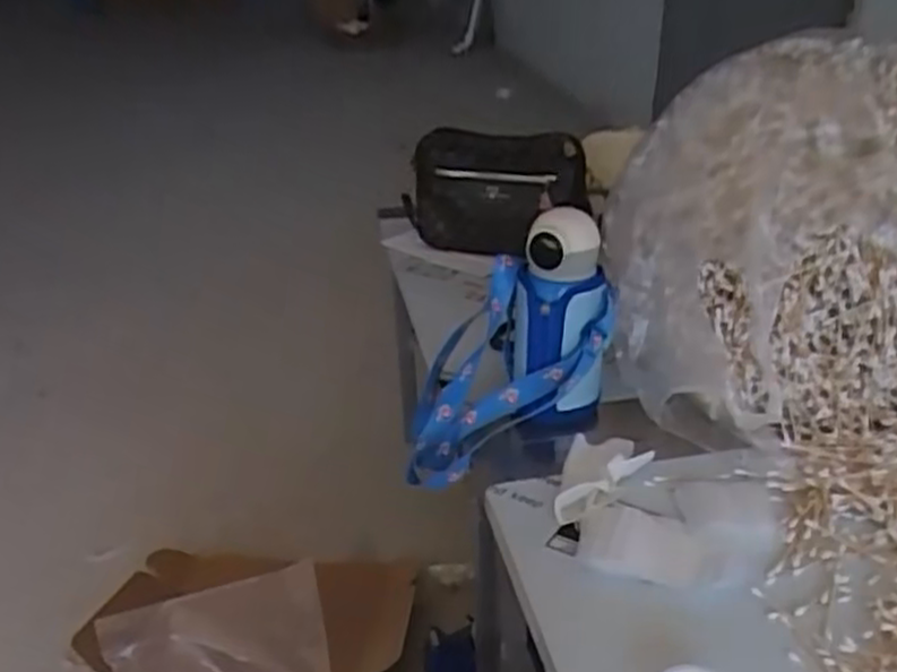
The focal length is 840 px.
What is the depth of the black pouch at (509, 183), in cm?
125.7
